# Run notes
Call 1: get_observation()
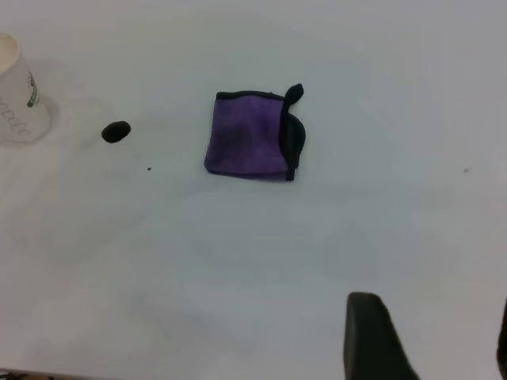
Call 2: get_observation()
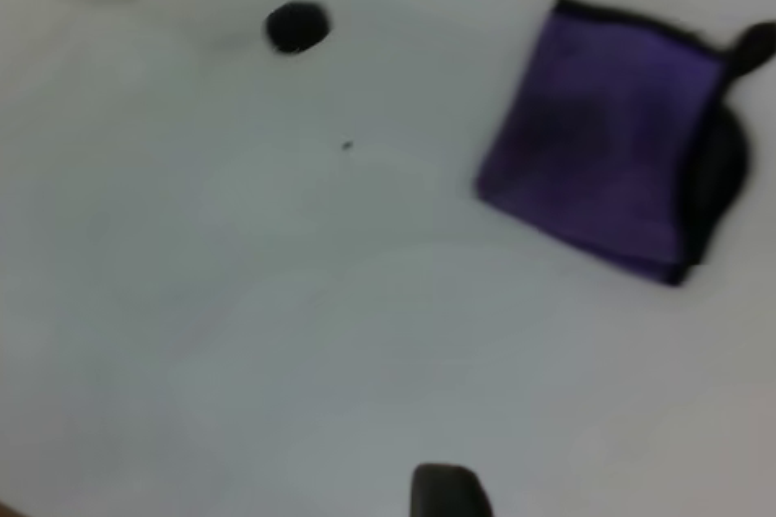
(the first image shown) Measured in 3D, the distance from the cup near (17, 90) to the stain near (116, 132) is 4.7 in.
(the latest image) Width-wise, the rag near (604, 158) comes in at 4.5 in.
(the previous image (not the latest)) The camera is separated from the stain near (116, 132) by 24.2 in.
